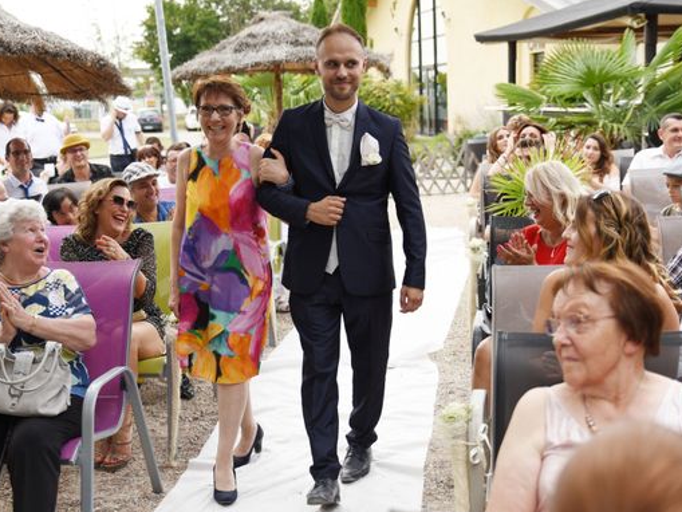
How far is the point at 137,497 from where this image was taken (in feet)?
14.8

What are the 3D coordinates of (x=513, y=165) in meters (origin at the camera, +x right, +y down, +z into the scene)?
(1.21, -0.63, 6.39)

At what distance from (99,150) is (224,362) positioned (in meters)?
32.8

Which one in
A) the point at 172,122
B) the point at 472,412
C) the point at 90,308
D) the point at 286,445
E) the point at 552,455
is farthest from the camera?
the point at 172,122

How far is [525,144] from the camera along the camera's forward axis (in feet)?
23.8

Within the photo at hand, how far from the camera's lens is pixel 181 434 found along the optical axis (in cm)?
540

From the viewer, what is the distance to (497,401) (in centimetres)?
276

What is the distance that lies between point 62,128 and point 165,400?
25.5 feet

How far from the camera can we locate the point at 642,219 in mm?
3440

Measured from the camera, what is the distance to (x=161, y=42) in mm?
8141

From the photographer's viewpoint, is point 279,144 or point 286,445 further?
point 286,445

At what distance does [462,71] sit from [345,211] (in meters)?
23.5

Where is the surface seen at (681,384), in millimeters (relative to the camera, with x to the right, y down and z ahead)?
(910, 342, 2446)

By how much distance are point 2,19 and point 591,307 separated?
6.30m

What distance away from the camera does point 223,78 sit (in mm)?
4303

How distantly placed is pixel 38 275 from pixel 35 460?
2.68 feet

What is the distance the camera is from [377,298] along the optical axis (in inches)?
168

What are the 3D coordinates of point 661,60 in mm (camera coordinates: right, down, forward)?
(3498, -2130, 9990)

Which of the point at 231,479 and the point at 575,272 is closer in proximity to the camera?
the point at 575,272

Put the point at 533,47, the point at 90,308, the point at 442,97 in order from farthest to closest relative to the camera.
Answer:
the point at 442,97
the point at 533,47
the point at 90,308

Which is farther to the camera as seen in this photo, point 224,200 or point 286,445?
point 286,445

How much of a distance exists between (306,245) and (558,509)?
10.6 feet

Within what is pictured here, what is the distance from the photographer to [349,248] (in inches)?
163
